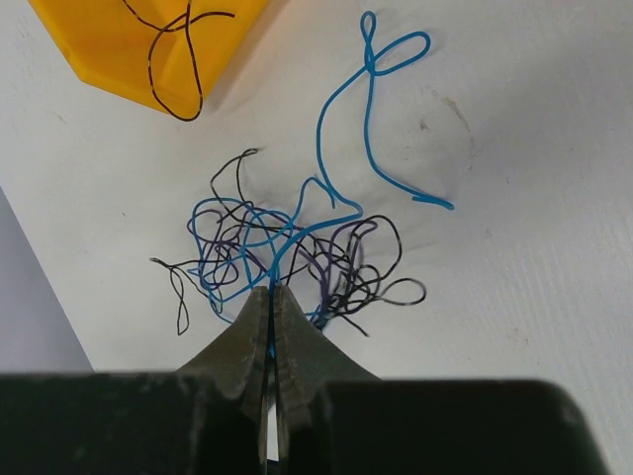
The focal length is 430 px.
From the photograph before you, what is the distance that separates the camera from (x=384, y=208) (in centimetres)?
24.3

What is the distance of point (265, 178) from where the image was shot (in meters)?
0.284

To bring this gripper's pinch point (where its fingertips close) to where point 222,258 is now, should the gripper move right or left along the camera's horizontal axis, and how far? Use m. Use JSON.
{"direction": "left", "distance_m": 0.061}

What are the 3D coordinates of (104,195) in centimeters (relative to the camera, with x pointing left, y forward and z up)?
(21.4, 41.0, 4.2)

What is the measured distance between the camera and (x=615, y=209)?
0.606 feet

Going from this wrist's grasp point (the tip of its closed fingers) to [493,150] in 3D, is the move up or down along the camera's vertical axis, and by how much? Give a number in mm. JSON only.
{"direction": "up", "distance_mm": 58}

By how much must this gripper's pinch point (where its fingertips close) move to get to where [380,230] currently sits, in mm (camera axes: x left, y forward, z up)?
(-51, 101, 23)

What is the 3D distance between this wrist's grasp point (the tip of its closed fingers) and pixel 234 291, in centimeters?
20.5

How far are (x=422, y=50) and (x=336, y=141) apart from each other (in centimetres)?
6.4

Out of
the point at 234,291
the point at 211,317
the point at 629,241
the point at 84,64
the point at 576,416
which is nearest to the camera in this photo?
the point at 576,416

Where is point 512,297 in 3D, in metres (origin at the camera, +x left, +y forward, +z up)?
(-0.097, 0.221, -0.030)

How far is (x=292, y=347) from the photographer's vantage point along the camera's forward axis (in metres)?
0.088

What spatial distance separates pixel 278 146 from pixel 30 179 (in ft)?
1.338

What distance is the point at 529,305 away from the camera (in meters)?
0.218

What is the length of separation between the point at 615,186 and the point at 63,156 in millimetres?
465

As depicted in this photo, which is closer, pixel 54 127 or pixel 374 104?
pixel 374 104

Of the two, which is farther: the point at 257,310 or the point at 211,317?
the point at 211,317

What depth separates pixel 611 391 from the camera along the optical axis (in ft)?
0.691

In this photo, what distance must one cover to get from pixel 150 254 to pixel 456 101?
30.8cm

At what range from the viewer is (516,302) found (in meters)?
0.220

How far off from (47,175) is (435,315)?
45.4 cm

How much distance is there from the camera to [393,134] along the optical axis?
0.225 m

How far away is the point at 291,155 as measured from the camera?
26.5 centimetres

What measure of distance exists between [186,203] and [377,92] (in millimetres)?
186

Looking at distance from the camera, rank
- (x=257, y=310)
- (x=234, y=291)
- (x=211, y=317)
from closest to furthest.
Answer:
(x=257, y=310)
(x=234, y=291)
(x=211, y=317)

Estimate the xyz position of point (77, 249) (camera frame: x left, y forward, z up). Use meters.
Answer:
(0.291, 0.492, -0.015)
